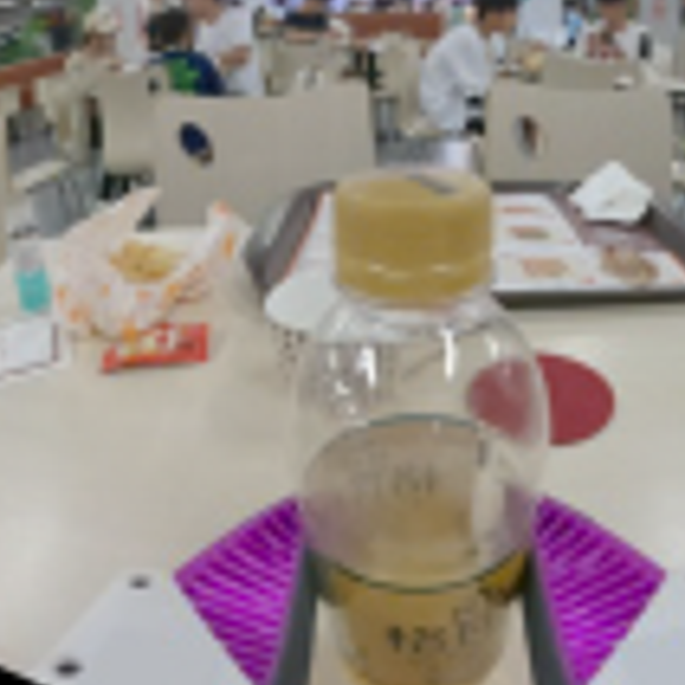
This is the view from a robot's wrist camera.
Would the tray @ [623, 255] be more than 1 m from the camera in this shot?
No
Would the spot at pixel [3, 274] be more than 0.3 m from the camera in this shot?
Yes
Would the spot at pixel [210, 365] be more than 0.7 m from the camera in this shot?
No
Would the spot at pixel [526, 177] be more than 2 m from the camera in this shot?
No
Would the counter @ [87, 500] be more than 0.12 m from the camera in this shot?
Yes
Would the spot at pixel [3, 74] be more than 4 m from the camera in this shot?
Yes
